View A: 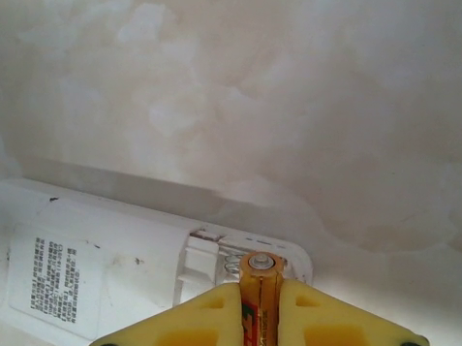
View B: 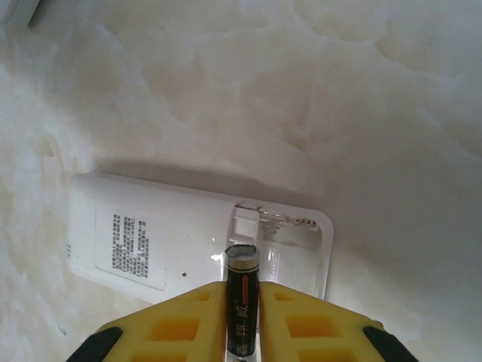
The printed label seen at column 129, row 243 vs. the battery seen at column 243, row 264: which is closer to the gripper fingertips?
battery
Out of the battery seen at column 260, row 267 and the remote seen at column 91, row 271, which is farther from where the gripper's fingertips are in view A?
remote
